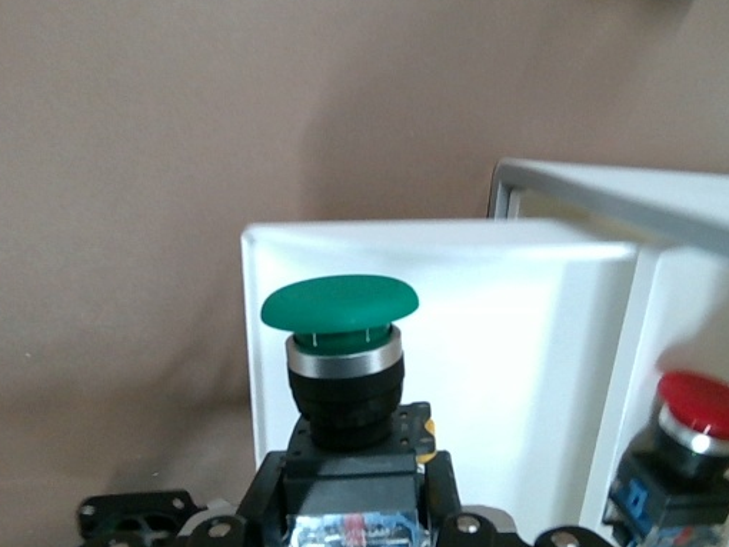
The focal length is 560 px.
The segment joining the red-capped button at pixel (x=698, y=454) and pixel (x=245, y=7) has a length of 29.8 cm.
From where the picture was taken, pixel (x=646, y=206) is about 20.5 cm away.
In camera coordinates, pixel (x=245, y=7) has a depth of 28.4 cm.
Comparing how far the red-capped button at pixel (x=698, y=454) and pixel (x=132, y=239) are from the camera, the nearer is the red-capped button at pixel (x=698, y=454).
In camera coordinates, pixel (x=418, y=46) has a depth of 30.4 cm.
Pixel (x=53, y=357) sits 32.5 cm from the camera.
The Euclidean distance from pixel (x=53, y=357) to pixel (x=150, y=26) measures 19.2 cm.
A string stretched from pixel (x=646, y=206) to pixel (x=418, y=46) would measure 16.1 cm.
